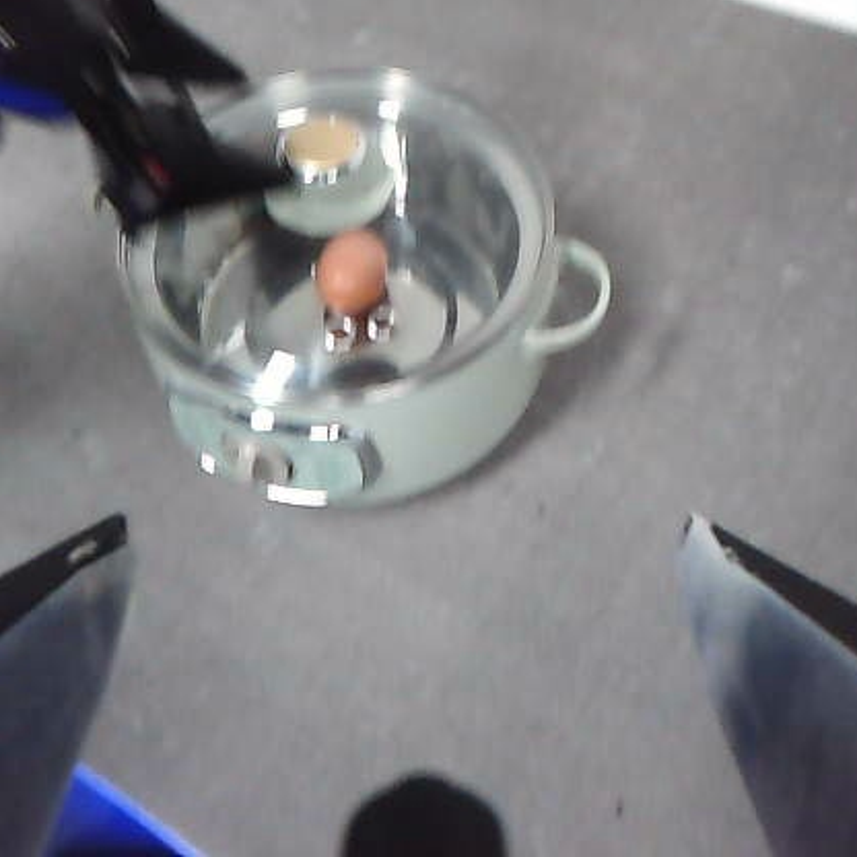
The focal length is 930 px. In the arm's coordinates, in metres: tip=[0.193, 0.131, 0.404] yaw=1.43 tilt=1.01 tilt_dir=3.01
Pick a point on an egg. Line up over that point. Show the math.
Egg: at (351, 270)
Going straight down, the gripper lands: below the picture
Gap right in the picture ≈ -0.035 m
Gap up in the picture ≈ 0.313 m
Picture right, in the arm's axes = (cos(yaw), sin(yaw)) = (cos(1.43), sin(1.43)) = (0.140, 0.990)
Picture up, in the arm's axes = (-sin(yaw), cos(yaw)) = (-0.990, 0.140)
Move = gap right × picture right + gap up × picture up = -0.035 × (0.140, 0.990) + 0.313 × (-0.990, 0.140) = (-0.315, 0.009) m
Goal = tip + move = (0.193, 0.131) + (-0.315, 0.009) = (-0.122, 0.140) m
Length of the move = √((-0.315)² + 0.009²) = 0.315 m
Lined up to begin with (within 0.02 m)? 0.315 ≥ 0.02, so no
